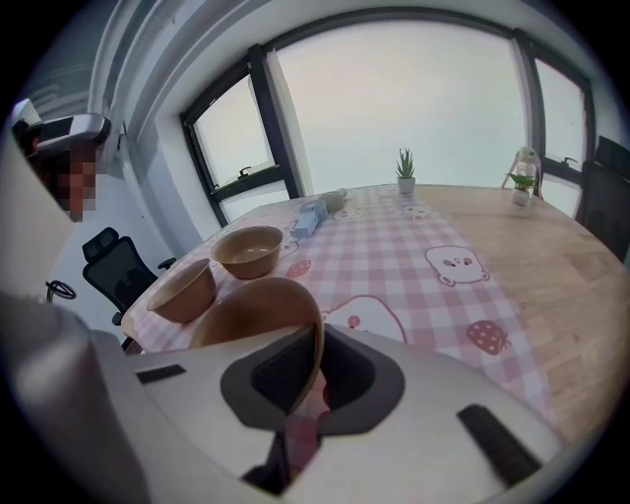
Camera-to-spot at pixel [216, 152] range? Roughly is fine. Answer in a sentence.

I'd say 1002 mm.

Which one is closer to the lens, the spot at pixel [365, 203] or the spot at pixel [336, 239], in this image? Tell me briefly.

The spot at pixel [336, 239], by the look of it.

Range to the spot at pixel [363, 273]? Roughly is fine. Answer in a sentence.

That's 185 mm.

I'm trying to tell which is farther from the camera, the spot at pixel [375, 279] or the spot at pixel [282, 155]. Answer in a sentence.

That's the spot at pixel [282, 155].

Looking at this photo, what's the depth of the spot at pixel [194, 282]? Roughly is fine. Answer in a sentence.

That's 152 mm.

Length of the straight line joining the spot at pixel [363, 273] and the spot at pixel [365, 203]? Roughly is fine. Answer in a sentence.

It comes to 292 mm.

